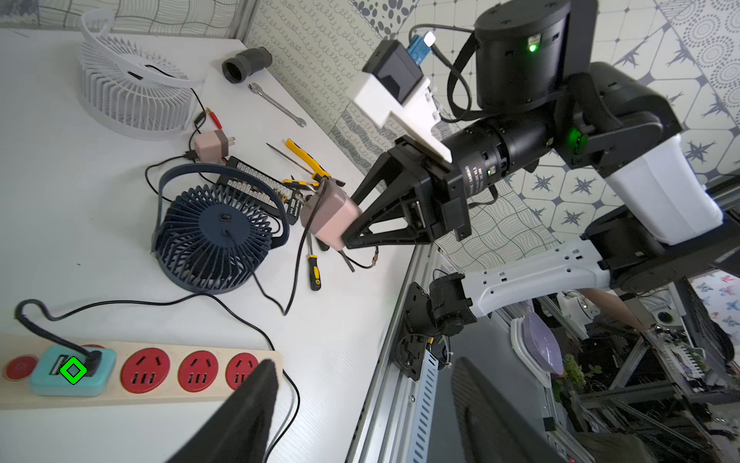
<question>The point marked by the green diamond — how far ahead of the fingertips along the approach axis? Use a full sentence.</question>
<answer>Depth-wise, along the approach, the point marked by the green diamond lies in front of the fingers by 2.5 inches.</answer>
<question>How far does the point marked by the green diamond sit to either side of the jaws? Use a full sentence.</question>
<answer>For the fingers to line up with the point marked by the green diamond, the hand should shift 8.5 inches to the left.</answer>
